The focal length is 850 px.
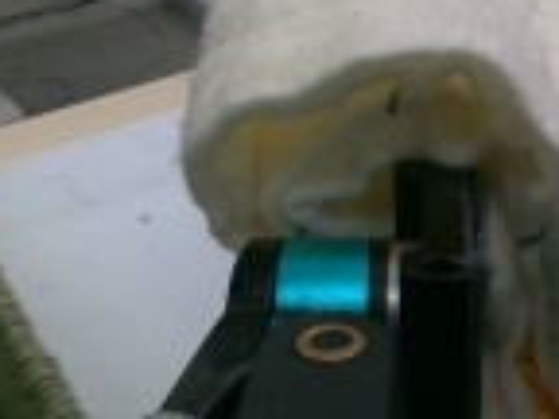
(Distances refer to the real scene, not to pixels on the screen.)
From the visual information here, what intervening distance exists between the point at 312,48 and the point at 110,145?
398 millimetres

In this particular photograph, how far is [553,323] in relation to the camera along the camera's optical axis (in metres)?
0.097

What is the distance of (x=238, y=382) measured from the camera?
0.075 metres

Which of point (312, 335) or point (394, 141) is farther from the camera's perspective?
point (394, 141)

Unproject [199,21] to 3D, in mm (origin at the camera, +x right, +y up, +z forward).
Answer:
(-187, 467, 2130)

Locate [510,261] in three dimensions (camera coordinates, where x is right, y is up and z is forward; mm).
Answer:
(28, -6, 98)

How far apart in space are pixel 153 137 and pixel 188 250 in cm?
10.6

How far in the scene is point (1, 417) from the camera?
33.2 cm

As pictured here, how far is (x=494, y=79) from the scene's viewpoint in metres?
0.094

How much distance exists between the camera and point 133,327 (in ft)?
1.230

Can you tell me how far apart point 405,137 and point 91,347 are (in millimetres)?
288

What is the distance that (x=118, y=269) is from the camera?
0.407 metres

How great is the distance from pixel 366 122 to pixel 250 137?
0.051 ft

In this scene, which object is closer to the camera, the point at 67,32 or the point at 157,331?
the point at 157,331

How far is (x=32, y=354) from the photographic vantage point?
0.196 metres

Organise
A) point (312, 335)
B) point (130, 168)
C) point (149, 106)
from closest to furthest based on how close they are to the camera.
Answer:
point (312, 335) → point (130, 168) → point (149, 106)

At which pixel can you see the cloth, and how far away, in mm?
[444, 36], 97 mm

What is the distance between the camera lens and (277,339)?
0.071 meters
